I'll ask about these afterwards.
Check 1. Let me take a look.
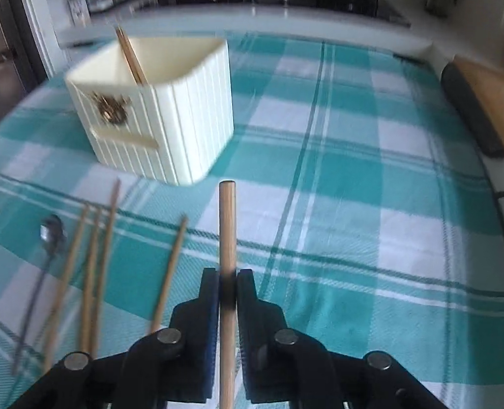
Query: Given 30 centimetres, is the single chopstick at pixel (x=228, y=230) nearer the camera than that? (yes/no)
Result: yes
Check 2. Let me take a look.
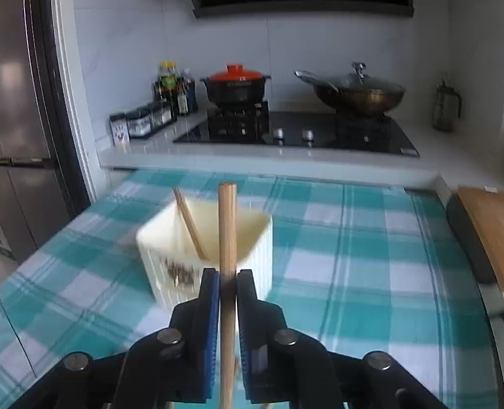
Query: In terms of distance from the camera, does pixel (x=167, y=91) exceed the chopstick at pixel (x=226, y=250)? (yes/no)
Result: yes
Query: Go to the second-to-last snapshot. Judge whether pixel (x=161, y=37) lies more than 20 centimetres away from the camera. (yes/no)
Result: yes
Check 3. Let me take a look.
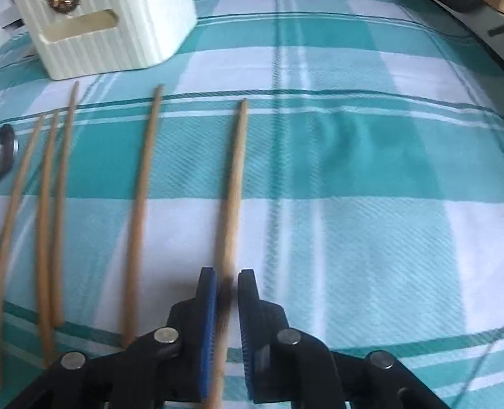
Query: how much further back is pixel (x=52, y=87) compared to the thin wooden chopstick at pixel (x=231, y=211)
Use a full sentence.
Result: The distance from the camera to pixel (x=52, y=87) exceeds that to the thin wooden chopstick at pixel (x=231, y=211) by 10.3 centimetres.
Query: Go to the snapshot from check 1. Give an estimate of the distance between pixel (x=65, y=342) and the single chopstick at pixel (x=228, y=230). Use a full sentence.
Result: A string stretched from pixel (x=65, y=342) to the single chopstick at pixel (x=228, y=230) would measure 20.3 centimetres.
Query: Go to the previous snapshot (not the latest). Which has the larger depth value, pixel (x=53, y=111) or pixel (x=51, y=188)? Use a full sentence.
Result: Measured from the camera, the farther of pixel (x=53, y=111) and pixel (x=51, y=188) is pixel (x=51, y=188).
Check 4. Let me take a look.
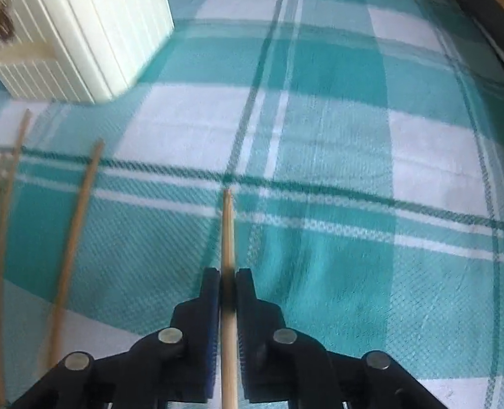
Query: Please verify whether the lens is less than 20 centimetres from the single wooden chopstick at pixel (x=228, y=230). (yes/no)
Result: yes
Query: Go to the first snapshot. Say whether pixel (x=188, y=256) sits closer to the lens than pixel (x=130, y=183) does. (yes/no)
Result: yes
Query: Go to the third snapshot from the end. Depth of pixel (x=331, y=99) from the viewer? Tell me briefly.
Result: The camera sees pixel (x=331, y=99) at a depth of 87.8 centimetres.
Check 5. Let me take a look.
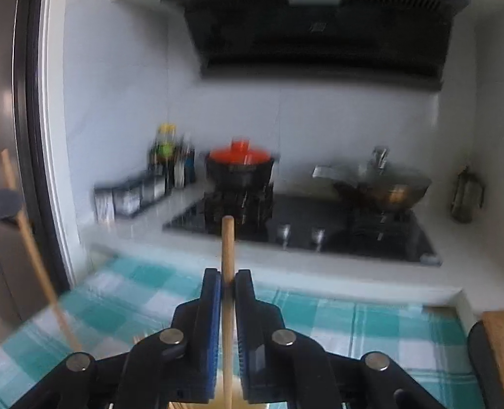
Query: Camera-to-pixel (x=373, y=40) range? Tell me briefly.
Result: Pixel (x=373, y=40) has a depth from the camera of 80.9 centimetres.
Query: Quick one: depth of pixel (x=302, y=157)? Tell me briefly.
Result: The camera's distance to pixel (x=302, y=157) comes out to 115.5 centimetres.
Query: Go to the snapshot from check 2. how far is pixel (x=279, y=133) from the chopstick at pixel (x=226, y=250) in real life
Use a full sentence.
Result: In the real scene, the chopstick at pixel (x=226, y=250) and pixel (x=279, y=133) are separated by 79.3 centimetres, point to point.
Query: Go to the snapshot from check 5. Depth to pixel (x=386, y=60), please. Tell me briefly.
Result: Pixel (x=386, y=60) has a depth from the camera of 84.4 centimetres.
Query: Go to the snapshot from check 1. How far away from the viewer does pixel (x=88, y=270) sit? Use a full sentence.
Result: Seen from the camera, pixel (x=88, y=270) lies at a depth of 25.6 centimetres.
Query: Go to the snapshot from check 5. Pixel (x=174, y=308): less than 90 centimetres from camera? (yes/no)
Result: yes
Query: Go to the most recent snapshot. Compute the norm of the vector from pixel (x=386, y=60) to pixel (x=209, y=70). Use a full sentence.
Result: Measured point to point, pixel (x=386, y=60) and pixel (x=209, y=70) are 64.0 centimetres apart.
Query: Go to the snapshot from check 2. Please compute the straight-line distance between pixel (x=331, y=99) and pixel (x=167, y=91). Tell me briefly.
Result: The estimated distance from pixel (x=167, y=91) to pixel (x=331, y=99) is 70.8 centimetres.
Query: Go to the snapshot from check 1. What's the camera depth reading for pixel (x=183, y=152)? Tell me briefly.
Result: Pixel (x=183, y=152) is at a depth of 29.4 centimetres.
